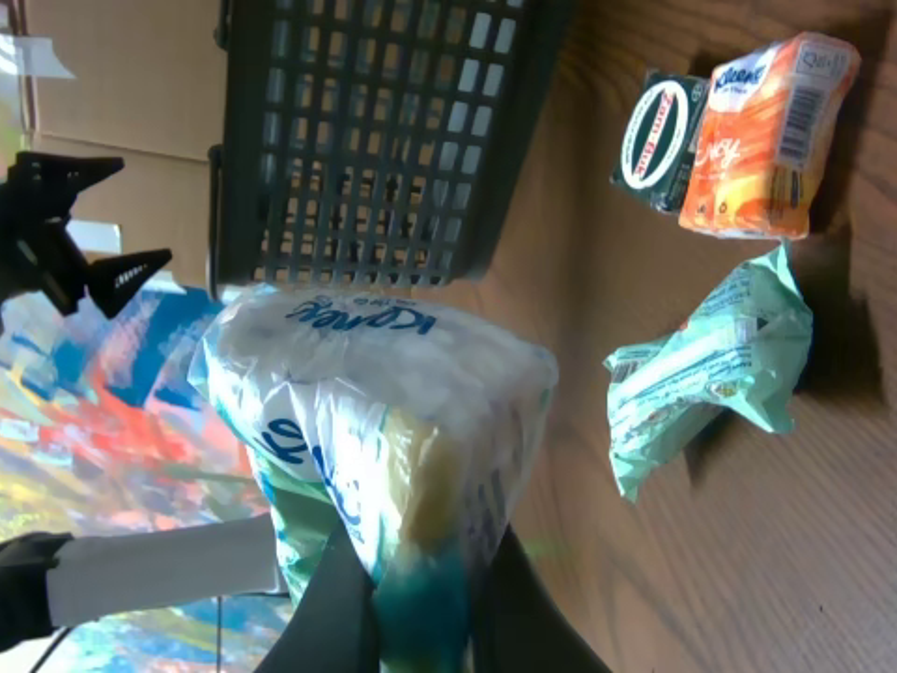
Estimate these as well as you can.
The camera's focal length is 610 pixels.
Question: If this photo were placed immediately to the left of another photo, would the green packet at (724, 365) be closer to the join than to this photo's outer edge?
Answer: Yes

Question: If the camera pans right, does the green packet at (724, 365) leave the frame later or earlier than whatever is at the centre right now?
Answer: Later

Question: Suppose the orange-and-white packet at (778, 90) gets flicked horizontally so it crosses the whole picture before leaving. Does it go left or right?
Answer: Left

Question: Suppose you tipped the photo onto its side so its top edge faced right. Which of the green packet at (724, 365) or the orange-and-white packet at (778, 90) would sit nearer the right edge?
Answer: The orange-and-white packet

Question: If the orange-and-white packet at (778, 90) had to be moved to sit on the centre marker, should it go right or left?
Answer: Left

